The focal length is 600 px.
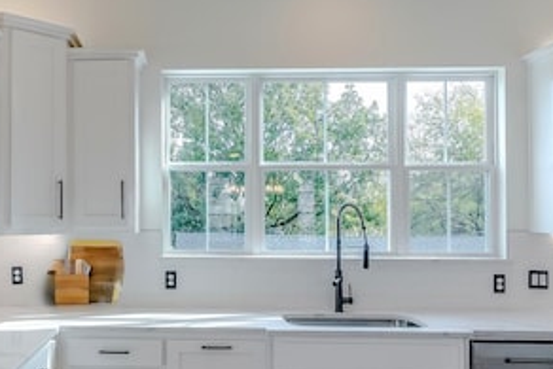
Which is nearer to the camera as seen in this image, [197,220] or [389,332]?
[389,332]

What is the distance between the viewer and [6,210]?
2816mm

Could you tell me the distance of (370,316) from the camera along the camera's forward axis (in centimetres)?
345

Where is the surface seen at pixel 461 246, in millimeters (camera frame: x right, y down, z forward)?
(1045, 374, 3809)

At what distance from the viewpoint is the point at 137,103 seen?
328cm

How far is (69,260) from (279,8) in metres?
1.92

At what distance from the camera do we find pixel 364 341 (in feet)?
9.78

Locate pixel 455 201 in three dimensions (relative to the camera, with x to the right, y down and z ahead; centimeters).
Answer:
(102, 11, 384)

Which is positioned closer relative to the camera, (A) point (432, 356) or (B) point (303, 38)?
(A) point (432, 356)

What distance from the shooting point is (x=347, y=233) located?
3713 millimetres

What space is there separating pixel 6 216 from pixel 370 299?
6.86ft

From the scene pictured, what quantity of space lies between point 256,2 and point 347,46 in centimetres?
59

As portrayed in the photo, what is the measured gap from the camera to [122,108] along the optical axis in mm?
3188

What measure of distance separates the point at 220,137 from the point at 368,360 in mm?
1525

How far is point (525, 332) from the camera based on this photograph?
3085 mm

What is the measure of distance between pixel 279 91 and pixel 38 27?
1463mm

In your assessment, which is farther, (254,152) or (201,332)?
(254,152)

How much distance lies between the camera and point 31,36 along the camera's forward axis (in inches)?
117

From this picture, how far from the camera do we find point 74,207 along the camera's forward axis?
312cm

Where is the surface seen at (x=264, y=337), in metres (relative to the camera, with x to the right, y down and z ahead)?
(-0.07, 0.75, 2.94)

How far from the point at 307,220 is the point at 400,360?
102 cm
